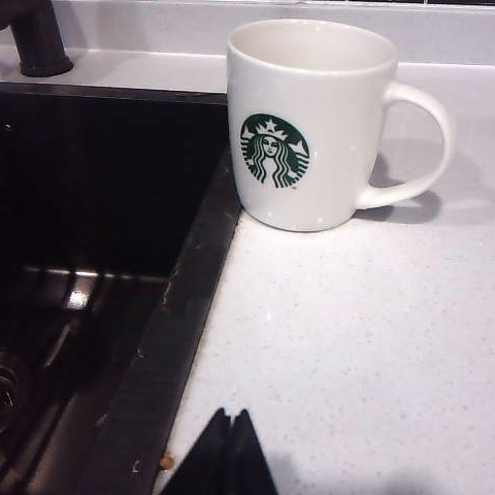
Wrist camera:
[request] If the arm picks up the faucet and sets it down on the mug, is its sideways motion in the image rightward?
a. no b. yes
[reply] b. yes
[request] Imagine looking back at the camera from the far side of the scene. Would the mug be on your right or left compared to the faucet?
a. left b. right
[reply] a. left
[request] If a function returns true when its first argument is nearer the camera, does `check(the mug, the faucet)` return true?
a. yes b. no
[reply] a. yes
[request] If a lamp at the camera lit two equally pale objects, which would get more light, the mug or the faucet?
a. the mug b. the faucet
[reply] a. the mug
